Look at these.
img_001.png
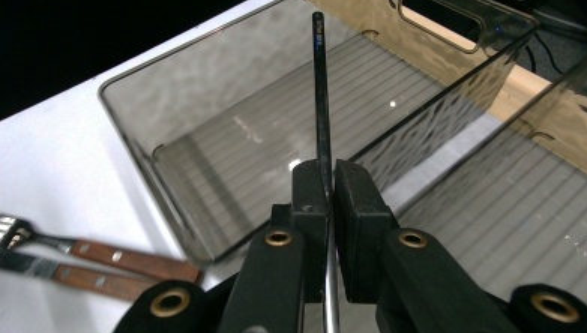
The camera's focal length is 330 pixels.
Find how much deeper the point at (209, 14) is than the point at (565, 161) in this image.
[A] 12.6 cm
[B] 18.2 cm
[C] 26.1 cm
[B] 18.2 cm
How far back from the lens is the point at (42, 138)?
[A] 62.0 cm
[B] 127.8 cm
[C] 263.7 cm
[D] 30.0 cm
[D] 30.0 cm
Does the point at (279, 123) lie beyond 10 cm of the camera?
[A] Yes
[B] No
[A] Yes
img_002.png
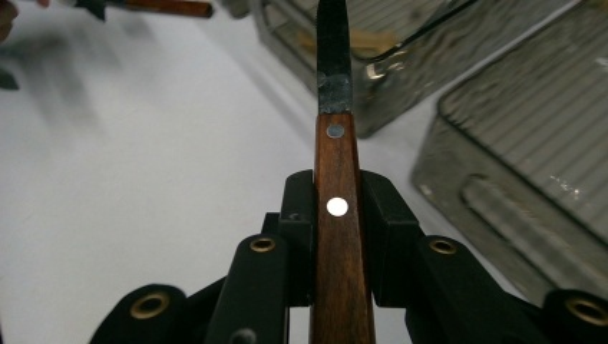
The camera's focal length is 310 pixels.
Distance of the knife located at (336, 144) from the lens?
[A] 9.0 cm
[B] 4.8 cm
[A] 9.0 cm
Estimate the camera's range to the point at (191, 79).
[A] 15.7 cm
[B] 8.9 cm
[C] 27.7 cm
[C] 27.7 cm
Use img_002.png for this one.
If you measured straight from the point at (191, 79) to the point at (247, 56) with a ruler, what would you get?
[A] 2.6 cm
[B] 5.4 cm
[B] 5.4 cm
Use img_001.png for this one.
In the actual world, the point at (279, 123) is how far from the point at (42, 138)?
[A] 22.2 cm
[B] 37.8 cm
[A] 22.2 cm
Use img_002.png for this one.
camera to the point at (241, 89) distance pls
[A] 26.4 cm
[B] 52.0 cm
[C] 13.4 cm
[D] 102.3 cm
[A] 26.4 cm
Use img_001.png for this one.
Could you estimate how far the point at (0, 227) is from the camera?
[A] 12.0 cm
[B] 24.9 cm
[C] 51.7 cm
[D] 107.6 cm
[B] 24.9 cm
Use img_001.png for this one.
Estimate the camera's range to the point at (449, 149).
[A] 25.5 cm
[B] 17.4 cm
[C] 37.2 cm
[A] 25.5 cm
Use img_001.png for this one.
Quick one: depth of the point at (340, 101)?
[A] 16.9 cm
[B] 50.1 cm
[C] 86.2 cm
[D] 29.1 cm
[D] 29.1 cm
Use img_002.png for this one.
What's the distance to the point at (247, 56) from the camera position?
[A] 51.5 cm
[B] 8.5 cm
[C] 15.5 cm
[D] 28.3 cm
[D] 28.3 cm
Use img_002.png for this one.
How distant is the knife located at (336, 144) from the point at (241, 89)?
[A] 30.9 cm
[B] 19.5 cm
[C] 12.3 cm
[B] 19.5 cm
